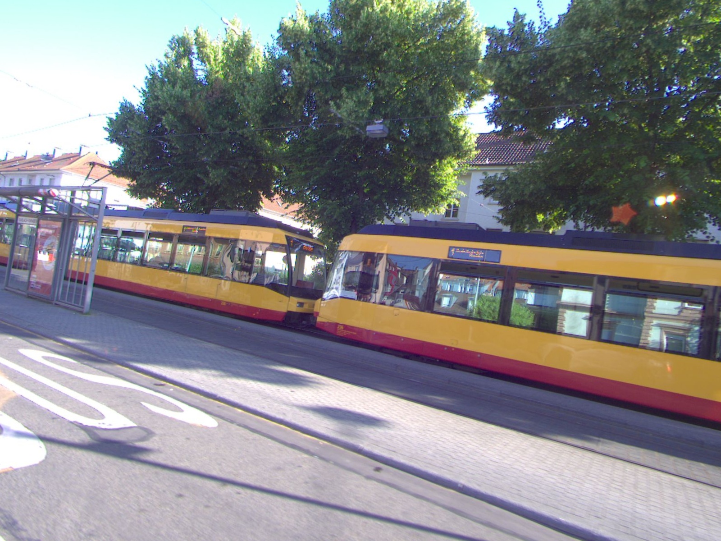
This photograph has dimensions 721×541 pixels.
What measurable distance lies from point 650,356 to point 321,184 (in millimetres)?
13092

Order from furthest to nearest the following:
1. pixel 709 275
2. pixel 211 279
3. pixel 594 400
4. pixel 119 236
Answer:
pixel 119 236 → pixel 211 279 → pixel 594 400 → pixel 709 275

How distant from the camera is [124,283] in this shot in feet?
56.7

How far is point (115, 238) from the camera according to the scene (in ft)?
59.2

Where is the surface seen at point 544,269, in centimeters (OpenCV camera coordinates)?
(387, -2, 923)

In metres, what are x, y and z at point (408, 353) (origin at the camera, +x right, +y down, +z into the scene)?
(1.21, 1.99, 10.93)

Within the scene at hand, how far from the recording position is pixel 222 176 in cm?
2113

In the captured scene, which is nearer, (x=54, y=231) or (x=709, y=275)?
(x=709, y=275)

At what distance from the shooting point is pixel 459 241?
1050 centimetres

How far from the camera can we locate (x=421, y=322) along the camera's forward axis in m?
10.5

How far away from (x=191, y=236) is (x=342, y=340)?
6439mm

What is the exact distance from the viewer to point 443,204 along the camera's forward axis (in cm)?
1993

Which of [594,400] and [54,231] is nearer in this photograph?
[594,400]

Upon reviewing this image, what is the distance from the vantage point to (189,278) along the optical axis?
15.3 metres

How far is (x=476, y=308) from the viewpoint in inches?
399

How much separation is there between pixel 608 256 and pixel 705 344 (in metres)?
2.19

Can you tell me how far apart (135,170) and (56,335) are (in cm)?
1883

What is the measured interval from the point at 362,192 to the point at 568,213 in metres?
8.42

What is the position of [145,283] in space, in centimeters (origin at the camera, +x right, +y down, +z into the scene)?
(-785, 48, 1657)

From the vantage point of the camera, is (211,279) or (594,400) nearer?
(594,400)

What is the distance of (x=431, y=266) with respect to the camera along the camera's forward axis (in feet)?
42.9

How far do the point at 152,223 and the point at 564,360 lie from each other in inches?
579

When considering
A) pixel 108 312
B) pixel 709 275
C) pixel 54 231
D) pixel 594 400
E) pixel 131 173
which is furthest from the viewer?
pixel 131 173
